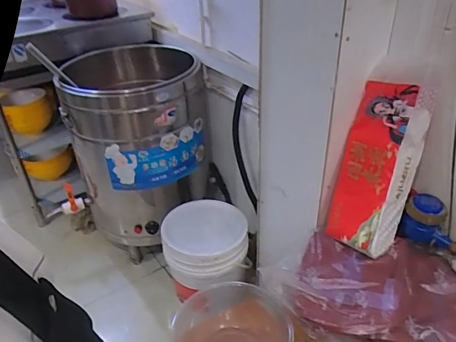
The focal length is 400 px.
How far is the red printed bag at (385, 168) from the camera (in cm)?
88.8
